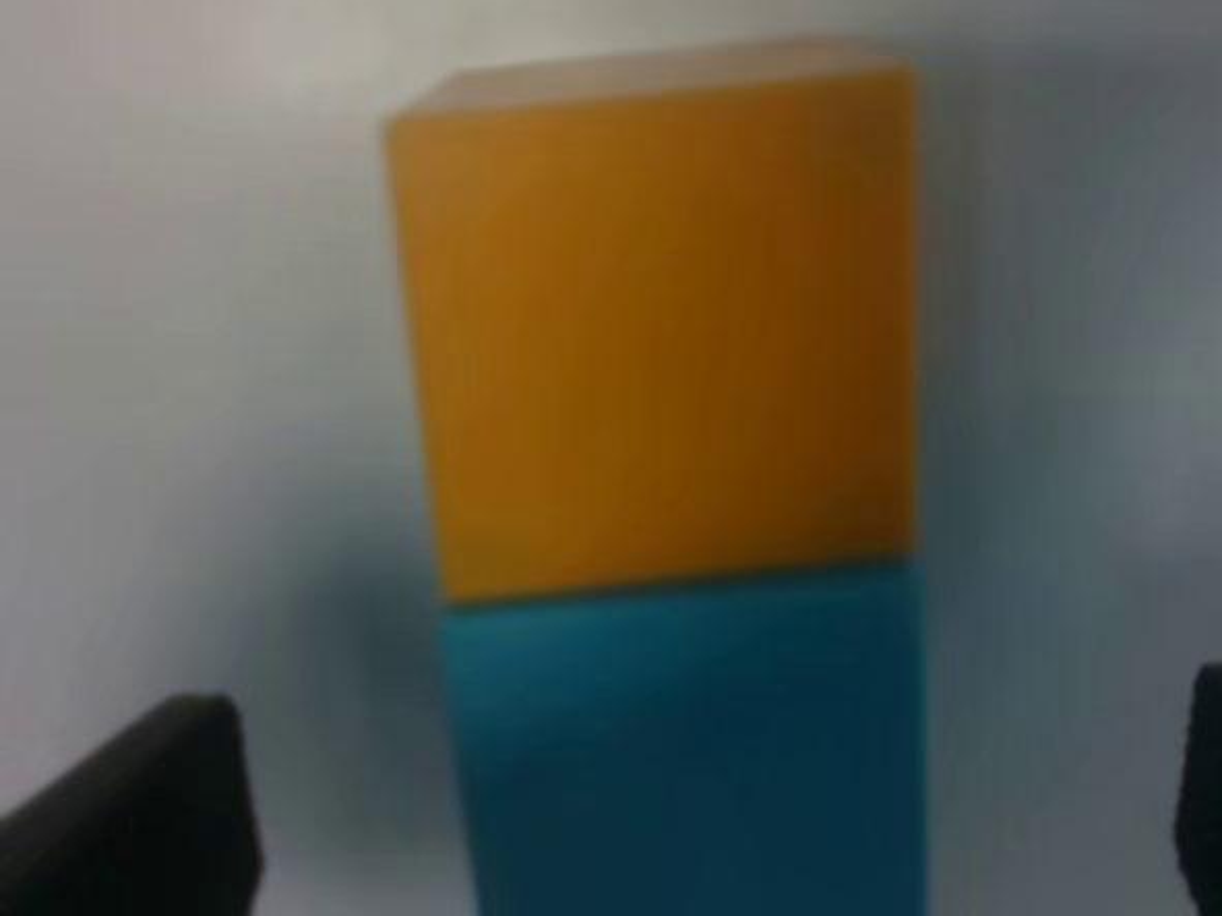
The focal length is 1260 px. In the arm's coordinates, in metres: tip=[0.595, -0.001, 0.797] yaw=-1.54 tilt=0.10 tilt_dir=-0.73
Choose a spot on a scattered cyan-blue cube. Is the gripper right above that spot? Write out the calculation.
Scattered cyan-blue cube: at (683, 741)
Going straight down, the gripper lands at: (691, 733)
Gap right in the image ≈ -0.001 m
Gap up in the image ≈ 0.000 m
Image right, in the arm's axes = (cos(yaw), sin(yaw)) = (cos(-1.54), sin(-1.54)) = (0.031, -1.000)
Image up, in the arm's axes = (-sin(yaw), cos(yaw)) = (1.000, 0.031)
Move = gap right × image right + gap up × image up = -0.001 × (0.031, -1.000) + 0.000 × (1.000, 0.031) = (0.000, 0.001) m
New position = tip + move = (0.595, -0.001) + (0.000, 0.001) = (0.595, 0.000) m
Length of the move = √(0.000² + 0.001²) = 0.001 m
Lined up (within 0.02 m)? 0.001 < 0.02, so yes
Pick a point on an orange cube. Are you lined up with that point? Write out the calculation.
Orange cube: at (652, 319)
Going straight down, the gripper lands at: (691, 733)
Gap right in the image ≈ -0.004 m
Gap up in the image ≈ 0.040 m
Image right, in the arm's axes = (cos(yaw), sin(yaw)) = (cos(-1.54), sin(-1.54)) = (0.031, -1.000)
Image up, in the arm's axes = (-sin(yaw), cos(yaw)) = (1.000, 0.031)
Move = gap right × image right + gap up × image up = -0.004 × (0.031, -1.000) + 0.040 × (1.000, 0.031) = (0.040, 0.005) m
New position = tip + move = (0.595, -0.001) + (0.040, 0.005) = (0.635, 0.004) m
Length of the move = √(0.040² + 0.005²) = 0.040 m
Lined up (within 0.02 m)? 0.040 ≥ 0.02, so no
